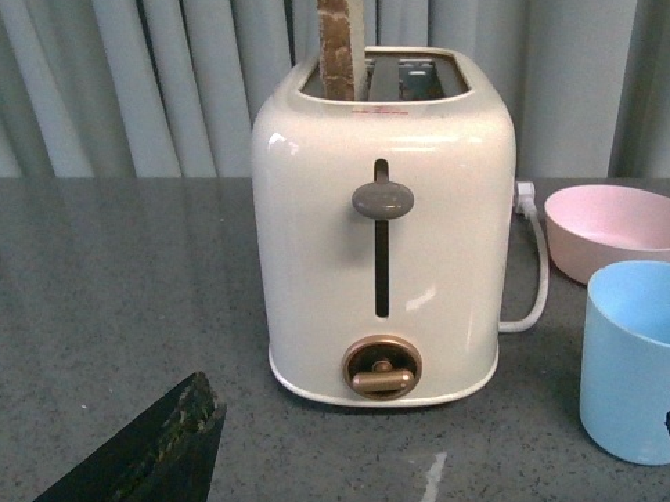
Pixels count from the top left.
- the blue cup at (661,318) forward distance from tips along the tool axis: 0.164 metres
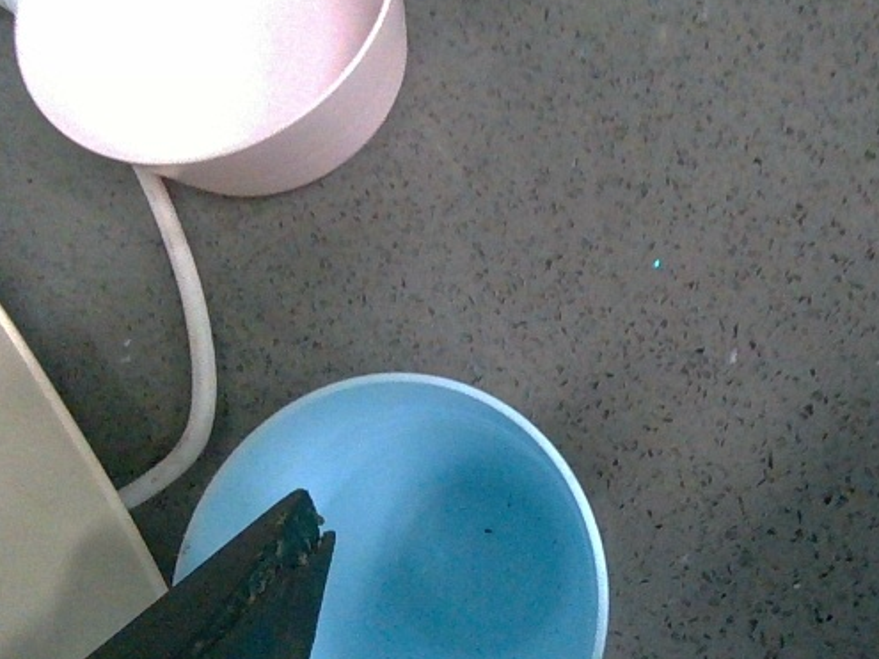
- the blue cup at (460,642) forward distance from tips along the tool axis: 0.051 metres
